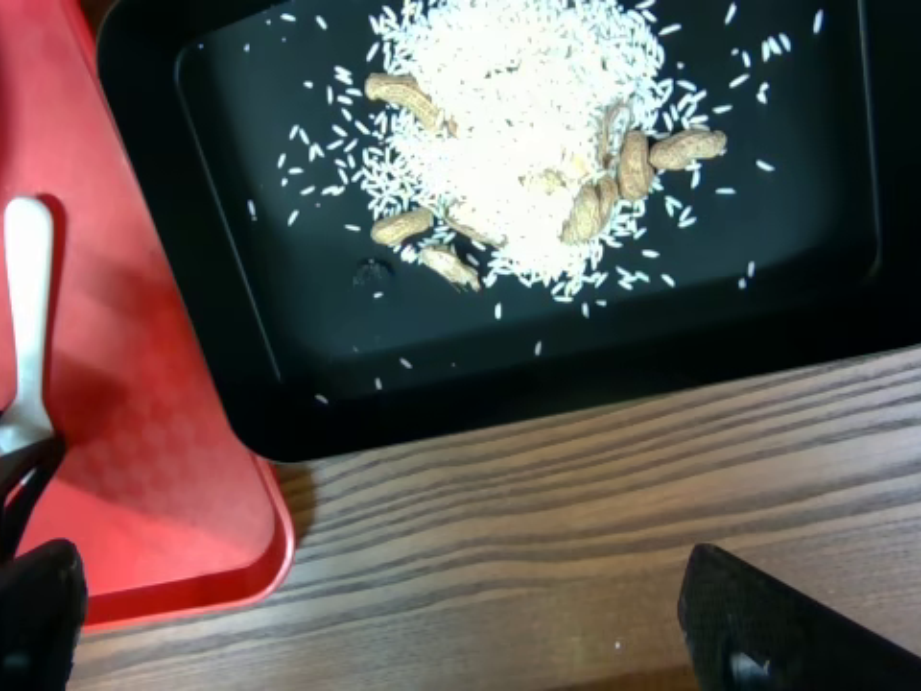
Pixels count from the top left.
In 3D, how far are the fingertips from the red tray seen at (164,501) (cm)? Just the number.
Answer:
26.1
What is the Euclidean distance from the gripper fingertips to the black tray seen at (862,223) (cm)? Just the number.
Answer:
23.5
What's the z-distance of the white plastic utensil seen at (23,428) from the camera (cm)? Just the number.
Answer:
31.9
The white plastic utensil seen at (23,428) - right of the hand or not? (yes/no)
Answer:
no
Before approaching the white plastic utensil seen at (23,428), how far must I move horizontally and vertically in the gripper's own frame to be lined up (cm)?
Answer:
left: 18.6 and down: 10.2
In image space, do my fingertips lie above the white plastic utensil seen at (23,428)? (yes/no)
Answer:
no
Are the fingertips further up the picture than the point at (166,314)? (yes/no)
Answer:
no
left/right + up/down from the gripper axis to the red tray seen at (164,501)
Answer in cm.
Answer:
left: 11.5 and down: 13.9
